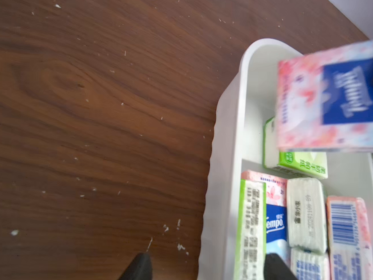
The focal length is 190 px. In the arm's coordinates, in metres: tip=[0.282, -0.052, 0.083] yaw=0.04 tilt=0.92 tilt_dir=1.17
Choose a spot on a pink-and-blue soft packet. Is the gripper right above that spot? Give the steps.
Pink-and-blue soft packet: at (309, 104)
Spot straight below the gripper: (170, 243)
Error right in the picture: about 0.041 m
Error up in the picture: about 0.071 m
Picture right, in the arm's axes = (cos(yaw), sin(yaw)) = (cos(0.04), sin(0.04)) = (0.999, 0.040)
Picture up, in the arm's axes = (-sin(yaw), cos(yaw)) = (-0.040, 0.999)
Move = error right * picture right + error up * picture up = 0.041 * (0.999, 0.040) + 0.071 * (-0.040, 0.999) = (0.038, 0.073) m
New position = tip + move = (0.282, -0.052) + (0.038, 0.073) = (0.320, 0.021) m
Length of the move = sqrt(0.038^2 + 0.073^2) = 0.082 m
Lined up (within 0.02 m)? 0.082 >= 0.02, so no
